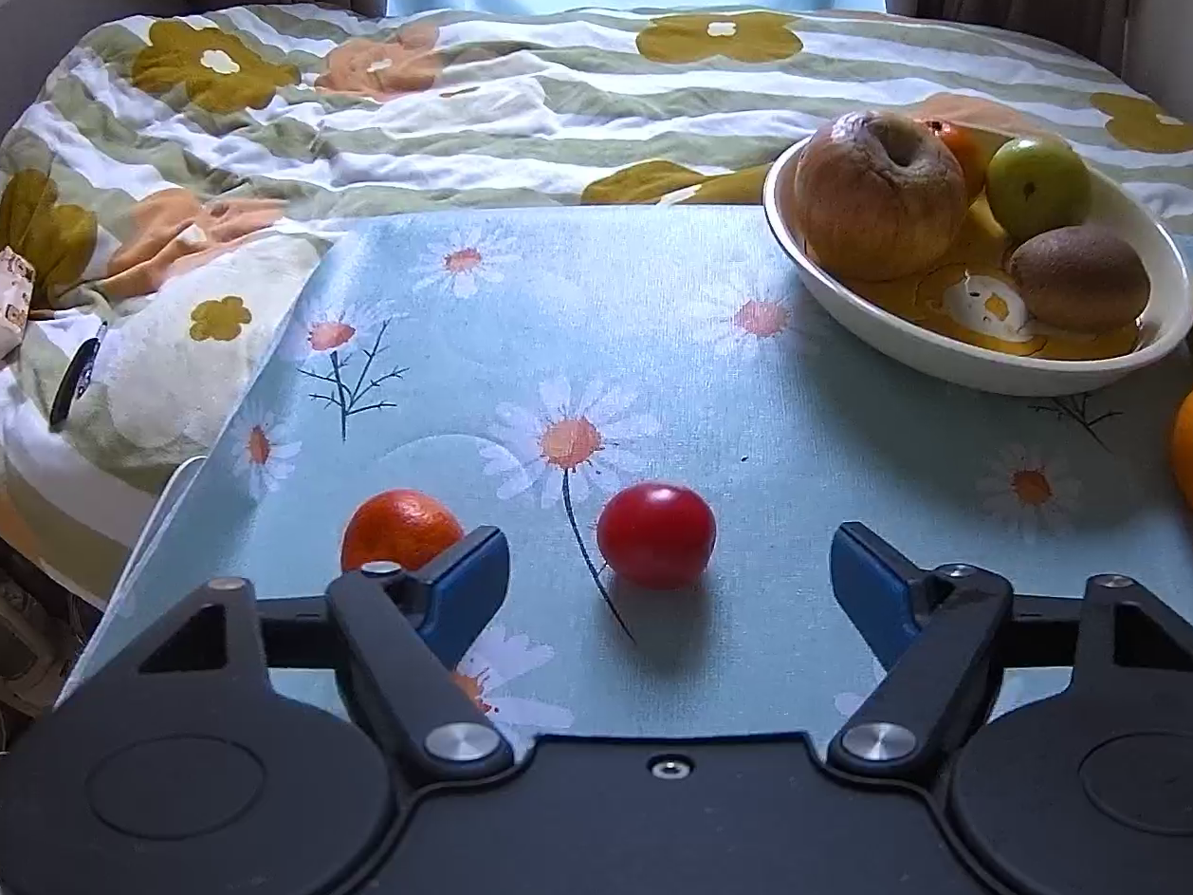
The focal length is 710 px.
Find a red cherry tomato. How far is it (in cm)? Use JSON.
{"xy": [655, 533], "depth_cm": 19.2}
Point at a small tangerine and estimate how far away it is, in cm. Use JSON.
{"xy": [396, 528], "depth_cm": 18.4}
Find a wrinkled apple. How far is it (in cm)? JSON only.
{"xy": [876, 194], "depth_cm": 24.9}
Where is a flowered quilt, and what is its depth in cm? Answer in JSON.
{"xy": [491, 99], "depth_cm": 92.1}
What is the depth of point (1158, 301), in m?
0.259
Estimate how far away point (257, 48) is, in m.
1.055
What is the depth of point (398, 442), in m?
0.247
